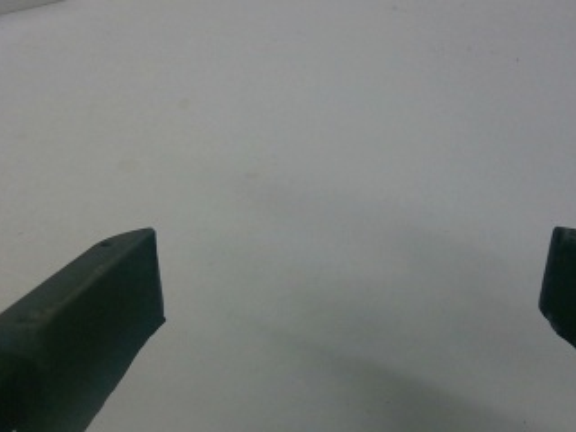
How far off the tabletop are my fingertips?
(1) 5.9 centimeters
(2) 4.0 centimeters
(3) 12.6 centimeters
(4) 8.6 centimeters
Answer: (2)
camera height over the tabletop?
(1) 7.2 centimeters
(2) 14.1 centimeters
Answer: (2)
